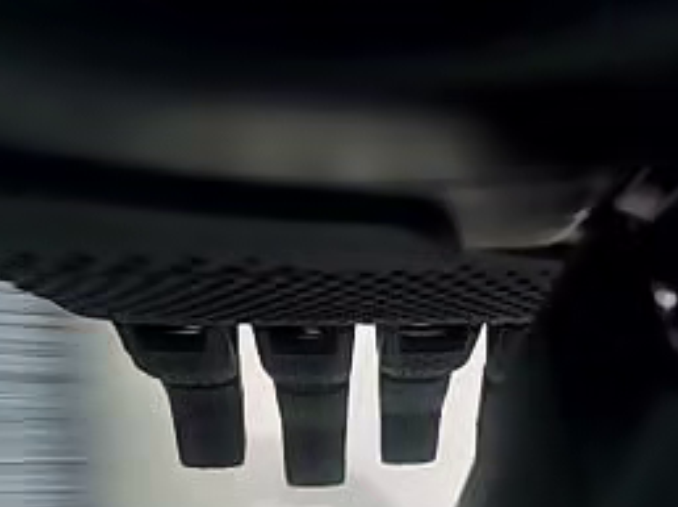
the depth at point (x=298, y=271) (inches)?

About 3.2 in from the camera.

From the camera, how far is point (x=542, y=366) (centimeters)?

Approximately 6.9 cm.

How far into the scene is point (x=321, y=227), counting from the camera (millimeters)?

The camera is 71 mm from point (x=321, y=227).

